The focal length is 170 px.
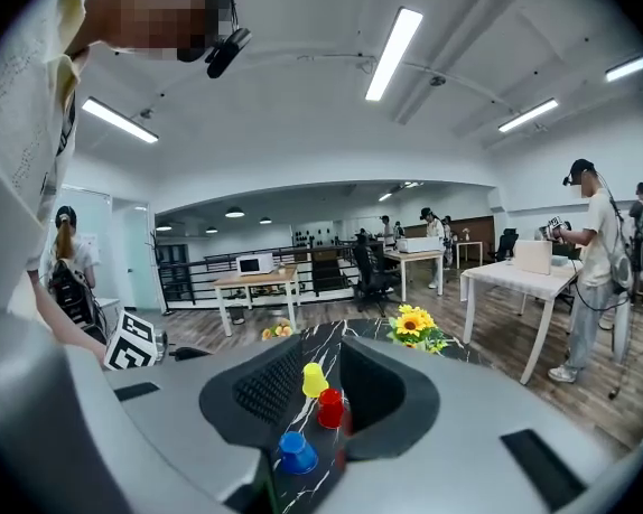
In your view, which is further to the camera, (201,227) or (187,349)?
(201,227)

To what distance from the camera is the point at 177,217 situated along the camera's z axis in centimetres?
428.4

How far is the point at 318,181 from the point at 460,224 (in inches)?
191.02

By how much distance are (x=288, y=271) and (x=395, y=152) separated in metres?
3.121

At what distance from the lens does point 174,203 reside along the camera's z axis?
8.851ft

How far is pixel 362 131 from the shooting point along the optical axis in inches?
111.00

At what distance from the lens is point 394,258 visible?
9.244ft

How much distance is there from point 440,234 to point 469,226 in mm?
2730

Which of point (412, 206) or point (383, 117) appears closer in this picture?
point (383, 117)

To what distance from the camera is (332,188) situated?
518.3cm

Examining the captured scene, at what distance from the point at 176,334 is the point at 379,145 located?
4.873 meters

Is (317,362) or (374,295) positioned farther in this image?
(374,295)

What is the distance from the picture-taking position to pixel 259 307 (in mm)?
3035

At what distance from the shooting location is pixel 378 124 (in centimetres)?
282.1

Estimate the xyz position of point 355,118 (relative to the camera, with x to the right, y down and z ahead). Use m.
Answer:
(0.686, -2.764, 2.749)

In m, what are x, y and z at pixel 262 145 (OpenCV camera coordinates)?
(-1.091, -2.078, 2.685)

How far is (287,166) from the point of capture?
2.797m

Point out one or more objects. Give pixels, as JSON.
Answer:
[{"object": "blue cup", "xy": [296, 452]}]
